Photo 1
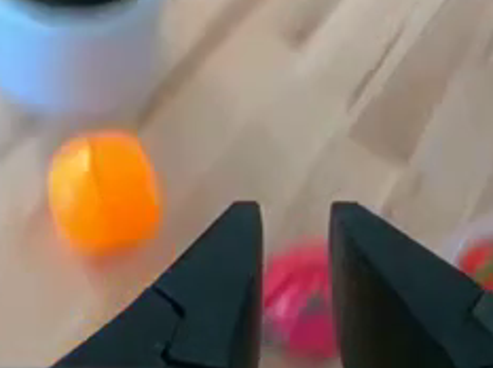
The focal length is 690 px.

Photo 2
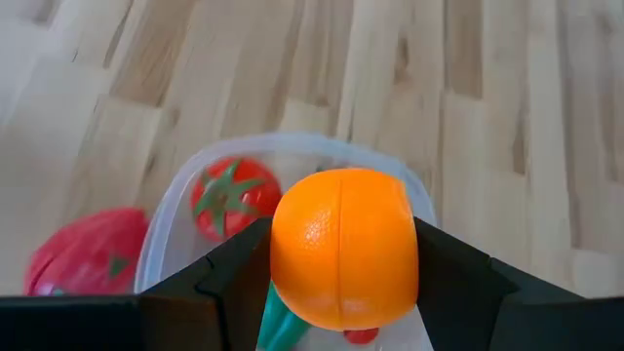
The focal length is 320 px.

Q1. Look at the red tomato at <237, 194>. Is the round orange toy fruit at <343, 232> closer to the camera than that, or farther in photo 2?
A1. Closer.

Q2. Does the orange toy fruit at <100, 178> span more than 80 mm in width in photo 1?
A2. No.

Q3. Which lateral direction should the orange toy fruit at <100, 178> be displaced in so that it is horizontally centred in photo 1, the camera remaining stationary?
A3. Right.

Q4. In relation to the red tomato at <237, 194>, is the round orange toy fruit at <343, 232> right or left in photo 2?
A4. Right.

